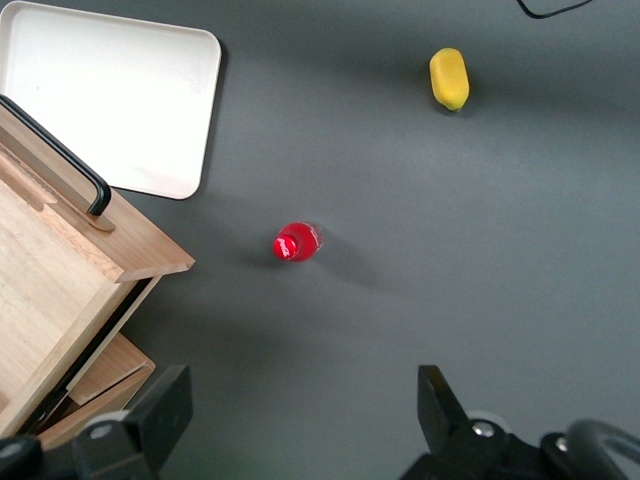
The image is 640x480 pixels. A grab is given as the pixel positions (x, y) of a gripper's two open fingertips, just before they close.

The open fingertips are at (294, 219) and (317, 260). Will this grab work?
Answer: No

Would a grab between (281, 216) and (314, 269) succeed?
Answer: Yes

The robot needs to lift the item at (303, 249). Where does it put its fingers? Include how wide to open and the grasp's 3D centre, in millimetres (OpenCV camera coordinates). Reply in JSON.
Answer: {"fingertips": [[285, 224], [307, 265]], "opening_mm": 55, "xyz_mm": [-33, 5, 457]}

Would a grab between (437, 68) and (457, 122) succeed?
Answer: No

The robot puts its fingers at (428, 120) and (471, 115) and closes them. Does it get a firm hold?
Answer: No

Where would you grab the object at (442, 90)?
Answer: [[423, 93], [467, 71]]

